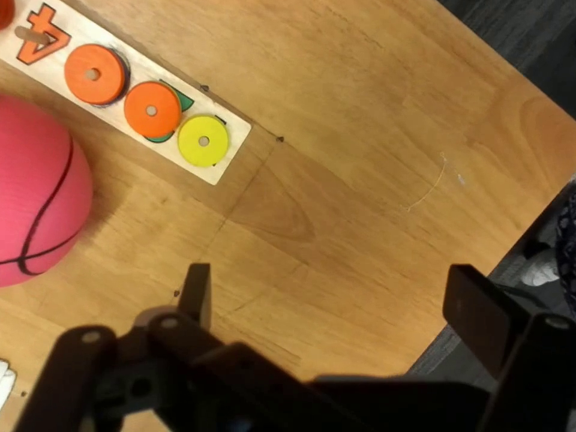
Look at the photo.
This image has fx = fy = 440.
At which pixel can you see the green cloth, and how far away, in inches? I can't see the green cloth here.
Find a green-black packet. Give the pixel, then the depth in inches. No green-black packet in view, so I can't say.
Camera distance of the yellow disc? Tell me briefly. It's about 12.4 inches away.
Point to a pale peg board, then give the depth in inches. (236, 138), 12.7 inches
